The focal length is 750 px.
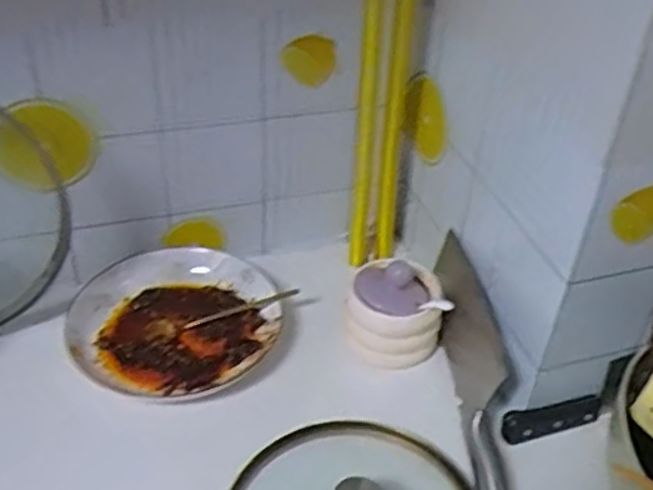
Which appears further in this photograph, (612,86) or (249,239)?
(249,239)

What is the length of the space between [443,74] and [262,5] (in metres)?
0.183

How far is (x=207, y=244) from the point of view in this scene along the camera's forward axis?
2.633 ft

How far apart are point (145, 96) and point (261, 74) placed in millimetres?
110

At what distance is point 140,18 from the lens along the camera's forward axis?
645mm

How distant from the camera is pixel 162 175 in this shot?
74.6cm

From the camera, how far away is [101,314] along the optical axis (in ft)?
2.411

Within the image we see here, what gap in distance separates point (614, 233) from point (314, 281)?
1.306 feet

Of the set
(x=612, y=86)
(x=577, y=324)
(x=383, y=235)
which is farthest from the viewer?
(x=383, y=235)

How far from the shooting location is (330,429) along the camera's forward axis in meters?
0.652

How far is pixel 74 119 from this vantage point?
0.670 meters

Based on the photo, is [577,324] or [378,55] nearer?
[577,324]

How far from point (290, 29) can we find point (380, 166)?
167 mm

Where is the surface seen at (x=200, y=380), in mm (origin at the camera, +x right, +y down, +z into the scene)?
(-114, 122, 686)

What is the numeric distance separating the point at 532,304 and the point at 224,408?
0.280 meters

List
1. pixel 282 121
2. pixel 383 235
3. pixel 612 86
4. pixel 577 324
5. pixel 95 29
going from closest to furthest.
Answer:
pixel 612 86 < pixel 577 324 < pixel 95 29 < pixel 282 121 < pixel 383 235

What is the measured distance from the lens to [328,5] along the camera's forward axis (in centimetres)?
70.0

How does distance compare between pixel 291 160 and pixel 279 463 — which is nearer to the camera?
pixel 279 463

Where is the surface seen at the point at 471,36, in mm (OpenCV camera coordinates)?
(128, -184, 662)

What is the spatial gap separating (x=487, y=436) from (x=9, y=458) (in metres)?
0.400

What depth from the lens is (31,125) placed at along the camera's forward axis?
653 mm

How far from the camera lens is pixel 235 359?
2.321 feet

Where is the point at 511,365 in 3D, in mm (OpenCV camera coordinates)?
(163, 106, 657)
